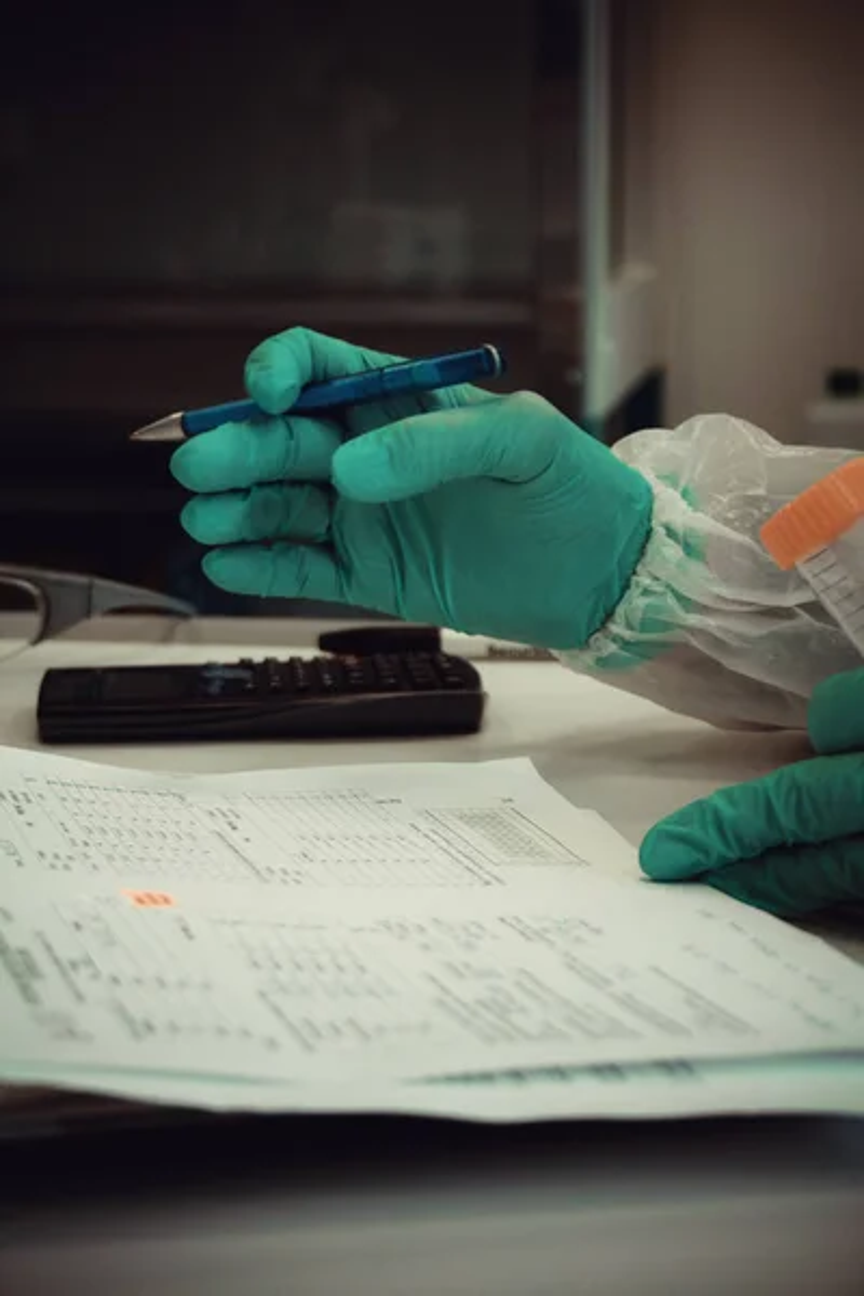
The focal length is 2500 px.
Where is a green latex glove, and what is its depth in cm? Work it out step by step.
Location: (417, 502)
Edges: (176, 454), (642, 545)
Span in pixels = sqrt((642 - 176)**2 + (545 - 454)**2) = 475 px
Actual span ~ 16.7 cm
Depth = focal length * actual span / span in pixels = 2500 * 16.7 / 475 = 87.9 cm
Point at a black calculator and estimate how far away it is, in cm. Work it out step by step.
Location: (262, 700)
Edges: (37, 709), (482, 692)
Span in pixels = sqrt((482 - 37)**2 + (709 - 692)**2) = 445 px
Actual span ~ 16.3 cm
Depth = focal length * actual span / span in pixels = 2500 * 16.3 / 445 = 91.6 cm
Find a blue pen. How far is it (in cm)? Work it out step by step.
Location: (340, 392)
Edges: (132, 435), (500, 357)
Span in pixels = sqrt((500 - 132)**2 + (435 - 357)**2) = 376 px
Actual span ~ 12.6 cm
Depth = focal length * actual span / span in pixels = 2500 * 12.6 / 376 = 83.8 cm
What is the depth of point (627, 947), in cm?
67.9
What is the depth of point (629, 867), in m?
0.750
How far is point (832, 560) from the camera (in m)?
0.794
